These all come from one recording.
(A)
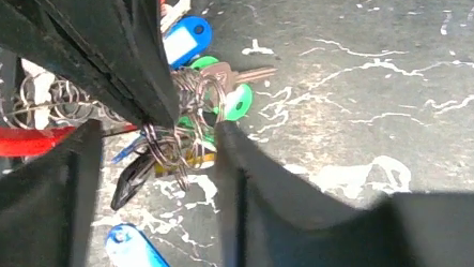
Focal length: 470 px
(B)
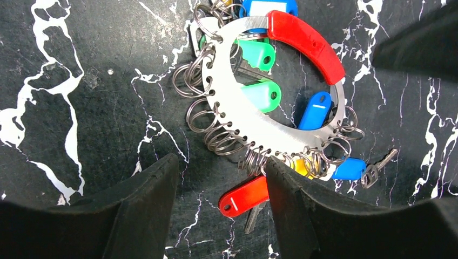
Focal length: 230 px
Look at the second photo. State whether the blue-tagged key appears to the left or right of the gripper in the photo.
Right.

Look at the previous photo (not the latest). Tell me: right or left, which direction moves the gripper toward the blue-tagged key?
Left.

